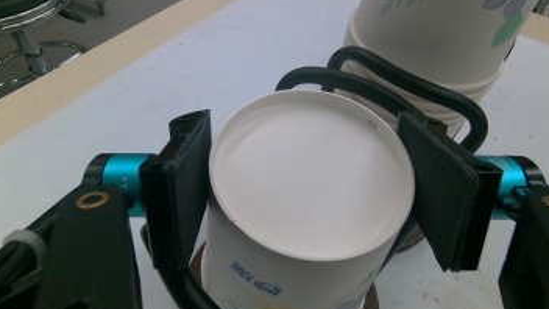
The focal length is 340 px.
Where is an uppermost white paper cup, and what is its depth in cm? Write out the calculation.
Location: (311, 169)
Endpoints: (211, 200), (408, 212)
Size in the image = √((408 - 211)² + (212 - 200)²) = 197 px
Physical size ≈ 4.9 cm
Distance from the camera = focal length × physical size / size in the image = 340 × 4.9 / 197 = 8.5 cm
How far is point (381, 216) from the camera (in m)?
0.084
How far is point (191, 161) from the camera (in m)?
0.083
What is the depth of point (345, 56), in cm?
13.7
